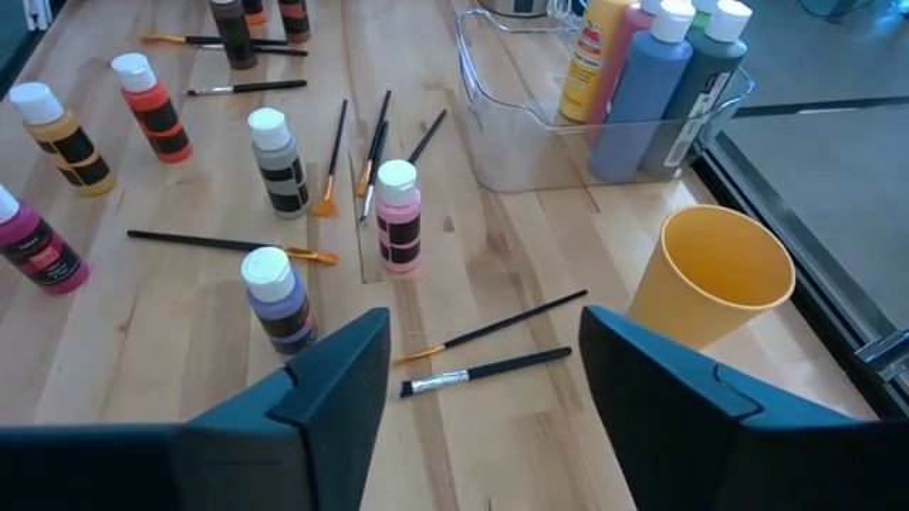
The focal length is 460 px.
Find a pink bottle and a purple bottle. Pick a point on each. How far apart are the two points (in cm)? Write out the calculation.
Pink bottle: pixel (399, 206), depth ≈ 32.8 cm
Purple bottle: pixel (276, 293), depth ≈ 26.9 cm
Difference across the image ≈ 8.6 cm
Depth difference = 32.8 - 26.9 = 5.9 cm
Straight-line distance = √(difference across the image² + depth difference²) = √(8.6² + 5.9²) = 10.4 cm
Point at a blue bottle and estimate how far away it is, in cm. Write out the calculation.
Pixel: (661, 48)
Edge pixels: (620, 80), (666, 101)
Size in the image = √((666 - 620)² + (101 - 80)²) = 51 px
True size ≈ 4.4 cm
Distance = focal length · true size / size in the image = 460 · 4.4 / 51 = 39.7 cm
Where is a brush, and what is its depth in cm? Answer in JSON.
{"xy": [323, 210], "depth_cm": 42.2}
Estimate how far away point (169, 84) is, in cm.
53.1
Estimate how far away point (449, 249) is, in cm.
40.8
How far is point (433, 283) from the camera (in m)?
0.39
